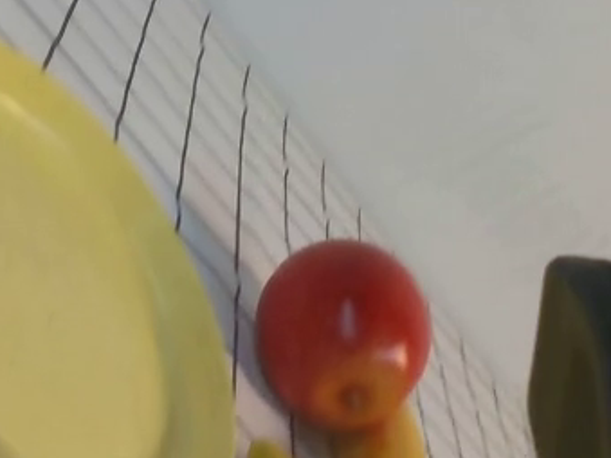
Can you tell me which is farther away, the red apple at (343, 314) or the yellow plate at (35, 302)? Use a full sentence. Of the red apple at (343, 314) and the yellow plate at (35, 302), the one farther from the camera is the red apple.
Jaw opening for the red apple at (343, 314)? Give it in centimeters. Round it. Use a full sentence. Measured across, the red apple at (343, 314) comes to 8 centimeters.
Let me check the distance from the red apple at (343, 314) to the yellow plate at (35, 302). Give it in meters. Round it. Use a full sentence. The estimated distance from the yellow plate at (35, 302) to the red apple at (343, 314) is 0.16 meters.
